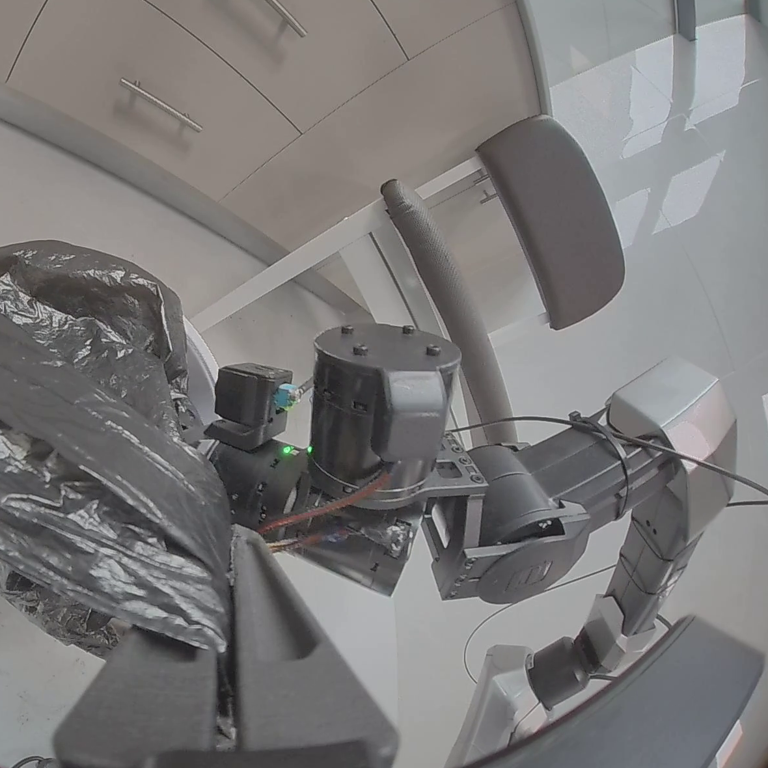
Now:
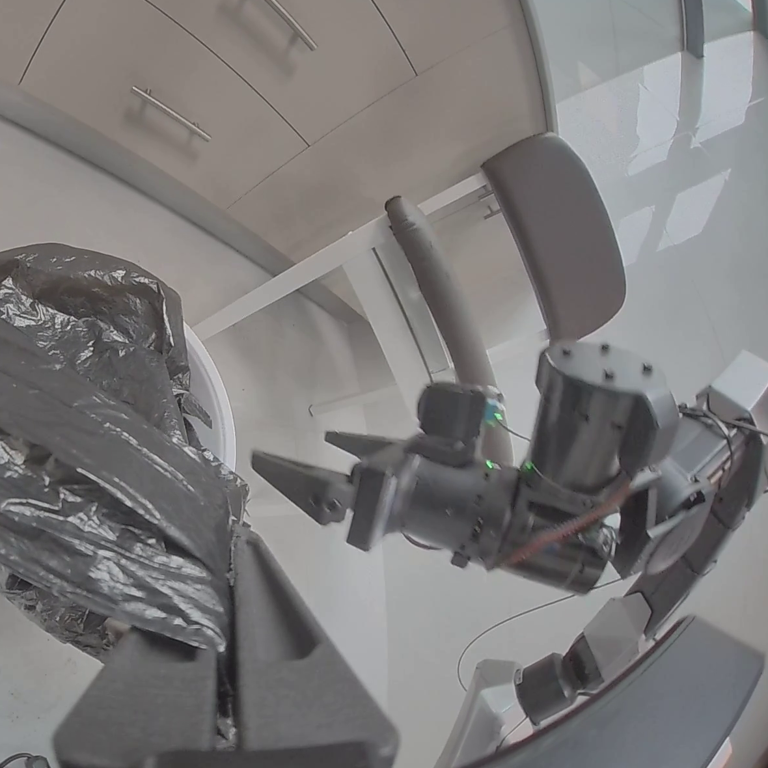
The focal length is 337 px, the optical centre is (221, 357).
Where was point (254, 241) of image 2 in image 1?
[249, 232]
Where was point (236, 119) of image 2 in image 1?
[227, 108]
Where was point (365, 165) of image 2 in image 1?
[359, 152]
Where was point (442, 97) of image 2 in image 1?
[435, 80]
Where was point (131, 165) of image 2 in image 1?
[122, 159]
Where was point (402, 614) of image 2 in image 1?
[409, 601]
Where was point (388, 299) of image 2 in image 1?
[386, 285]
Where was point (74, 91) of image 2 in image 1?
[62, 86]
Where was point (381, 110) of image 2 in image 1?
[373, 96]
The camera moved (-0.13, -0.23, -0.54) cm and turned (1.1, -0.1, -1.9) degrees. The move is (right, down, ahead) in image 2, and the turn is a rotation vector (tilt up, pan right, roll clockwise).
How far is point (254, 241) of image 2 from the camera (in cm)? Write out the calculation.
Match in image 1: (249, 232)
Lens distortion: small
With the camera's turn undone = (249, 232) rotated by (-1.1, 0.1, 1.9) degrees = (253, 240)
Parallax in x = 253 - 254 = -1 px, too small to triangulate
Depth by eye ~ 83.3 cm
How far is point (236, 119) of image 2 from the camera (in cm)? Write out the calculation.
Match in image 1: (227, 108)
Lens distortion: too large to triangulate
Depth by eye ~ 49.1 cm
